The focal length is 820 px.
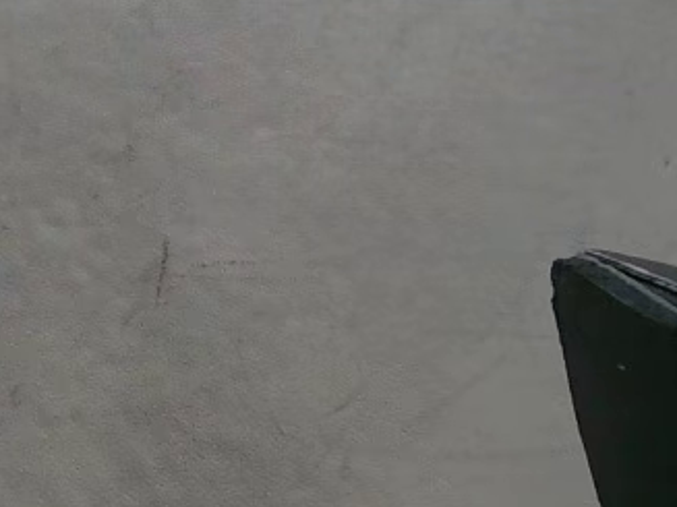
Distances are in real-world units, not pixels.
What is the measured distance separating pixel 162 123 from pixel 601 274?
0.273ft

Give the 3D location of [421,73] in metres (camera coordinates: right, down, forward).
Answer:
(0.016, -0.035, 0.162)

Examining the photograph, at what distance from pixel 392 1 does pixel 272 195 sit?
0.169 ft

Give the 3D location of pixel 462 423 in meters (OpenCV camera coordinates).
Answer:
(0.019, 0.027, 0.138)

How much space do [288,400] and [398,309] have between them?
2.5 cm

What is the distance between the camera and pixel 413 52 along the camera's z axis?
16.3 cm

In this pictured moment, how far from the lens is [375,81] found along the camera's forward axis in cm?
15.9

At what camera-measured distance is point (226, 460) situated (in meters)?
0.129

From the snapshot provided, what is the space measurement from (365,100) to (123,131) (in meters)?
0.046

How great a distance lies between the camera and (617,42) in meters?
0.174

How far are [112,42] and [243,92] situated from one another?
27mm

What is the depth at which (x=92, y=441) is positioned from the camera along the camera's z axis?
12.5 centimetres

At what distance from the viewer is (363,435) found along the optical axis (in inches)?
5.32

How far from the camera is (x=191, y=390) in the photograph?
0.431 ft

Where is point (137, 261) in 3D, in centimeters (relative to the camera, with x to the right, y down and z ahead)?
(-3.4, 0.2, 13.7)

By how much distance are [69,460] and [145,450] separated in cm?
1.2

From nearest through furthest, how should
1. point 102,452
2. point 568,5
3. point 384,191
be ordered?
point 102,452
point 384,191
point 568,5

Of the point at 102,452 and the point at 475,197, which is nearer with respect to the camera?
the point at 102,452

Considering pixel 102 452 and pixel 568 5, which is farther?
pixel 568 5

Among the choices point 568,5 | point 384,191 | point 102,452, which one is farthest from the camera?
point 568,5

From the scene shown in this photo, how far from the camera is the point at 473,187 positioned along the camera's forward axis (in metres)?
0.155

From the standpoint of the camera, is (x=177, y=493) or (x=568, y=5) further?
(x=568, y=5)

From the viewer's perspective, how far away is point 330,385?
0.137m
